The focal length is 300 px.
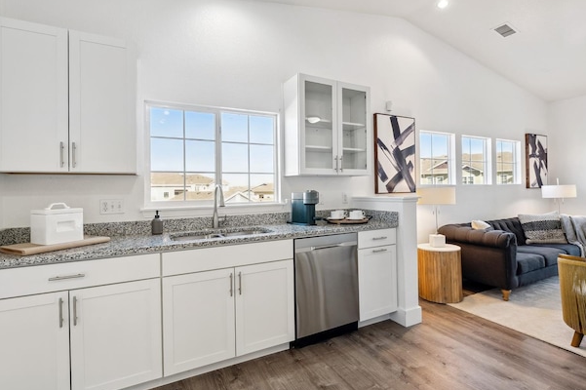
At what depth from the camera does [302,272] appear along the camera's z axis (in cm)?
235

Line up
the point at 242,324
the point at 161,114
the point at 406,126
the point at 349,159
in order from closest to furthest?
the point at 242,324 → the point at 161,114 → the point at 349,159 → the point at 406,126

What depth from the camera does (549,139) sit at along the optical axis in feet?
18.2

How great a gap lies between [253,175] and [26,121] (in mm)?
1676

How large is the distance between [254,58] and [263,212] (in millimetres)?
1459

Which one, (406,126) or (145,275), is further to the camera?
(406,126)

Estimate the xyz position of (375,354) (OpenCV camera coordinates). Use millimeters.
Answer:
(622, 1196, 2275)

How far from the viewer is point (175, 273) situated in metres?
1.91

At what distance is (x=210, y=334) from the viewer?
79.2 inches

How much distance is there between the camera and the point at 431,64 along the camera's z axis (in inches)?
160

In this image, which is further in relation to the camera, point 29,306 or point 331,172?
point 331,172

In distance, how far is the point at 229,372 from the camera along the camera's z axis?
2.08 m

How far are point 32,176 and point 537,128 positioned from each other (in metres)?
7.00

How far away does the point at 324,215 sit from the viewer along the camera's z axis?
3185 mm

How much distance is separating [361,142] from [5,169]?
2.80m

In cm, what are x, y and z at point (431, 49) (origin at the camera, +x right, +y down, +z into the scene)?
(185, -194, 406)

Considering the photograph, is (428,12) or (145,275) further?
(428,12)

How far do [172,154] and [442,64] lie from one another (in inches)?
147

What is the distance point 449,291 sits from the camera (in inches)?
127

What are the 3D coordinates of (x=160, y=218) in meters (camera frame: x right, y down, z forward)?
(-1.06, 0.19, 2.45)

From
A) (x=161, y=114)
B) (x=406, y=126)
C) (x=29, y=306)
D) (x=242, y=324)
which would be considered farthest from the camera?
(x=406, y=126)

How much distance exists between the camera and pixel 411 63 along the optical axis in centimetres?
389

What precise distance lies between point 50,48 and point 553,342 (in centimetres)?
411
